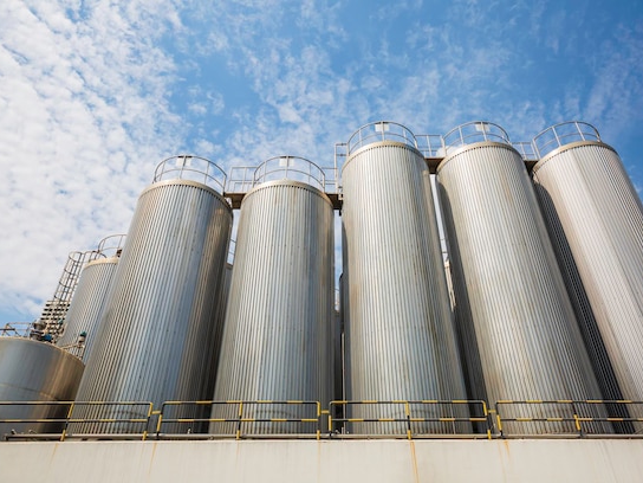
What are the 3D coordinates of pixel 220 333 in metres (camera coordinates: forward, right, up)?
(23.74, -5.30, -4.81)

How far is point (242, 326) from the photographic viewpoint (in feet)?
63.8

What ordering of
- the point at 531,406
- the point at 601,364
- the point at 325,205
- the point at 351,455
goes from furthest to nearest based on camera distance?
1. the point at 325,205
2. the point at 601,364
3. the point at 531,406
4. the point at 351,455

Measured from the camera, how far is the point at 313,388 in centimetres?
1837

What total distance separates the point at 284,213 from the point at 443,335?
975 cm

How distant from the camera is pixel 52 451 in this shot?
1345cm

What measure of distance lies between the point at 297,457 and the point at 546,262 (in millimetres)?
14237

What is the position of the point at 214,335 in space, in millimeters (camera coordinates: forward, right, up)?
(22792, -5379, -4735)

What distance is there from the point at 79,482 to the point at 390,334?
451 inches

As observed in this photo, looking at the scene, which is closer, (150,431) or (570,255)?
(150,431)

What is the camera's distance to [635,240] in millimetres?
20692

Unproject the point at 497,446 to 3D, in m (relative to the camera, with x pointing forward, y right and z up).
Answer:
(13.15, 5.17, -6.04)

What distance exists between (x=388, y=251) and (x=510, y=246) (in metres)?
5.65

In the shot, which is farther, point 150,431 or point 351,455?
point 150,431

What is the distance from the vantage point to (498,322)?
19.1 meters

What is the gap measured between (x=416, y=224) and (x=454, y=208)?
3488 mm

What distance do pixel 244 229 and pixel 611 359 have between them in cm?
1817

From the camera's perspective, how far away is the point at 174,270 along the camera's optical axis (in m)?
21.4

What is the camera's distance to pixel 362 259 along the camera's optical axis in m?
20.9

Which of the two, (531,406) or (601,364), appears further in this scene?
(601,364)

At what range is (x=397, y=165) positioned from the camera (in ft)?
77.3

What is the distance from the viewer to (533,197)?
23.3m

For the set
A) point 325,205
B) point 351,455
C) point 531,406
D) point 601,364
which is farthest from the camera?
point 325,205
